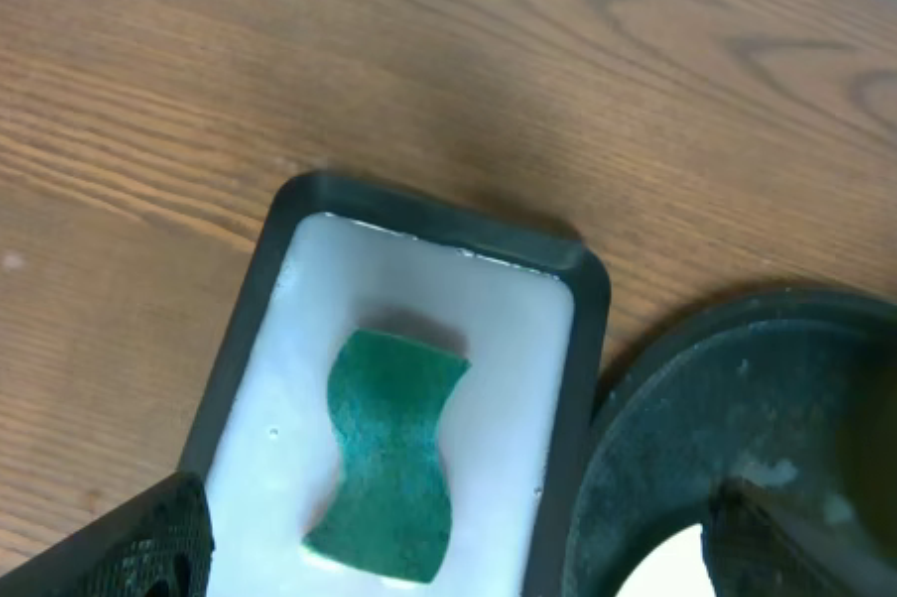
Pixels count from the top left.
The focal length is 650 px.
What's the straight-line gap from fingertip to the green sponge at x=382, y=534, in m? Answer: It measures 0.229 m.
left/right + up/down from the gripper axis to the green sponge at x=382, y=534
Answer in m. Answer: Move 0.036 m to the left and 0.170 m down.
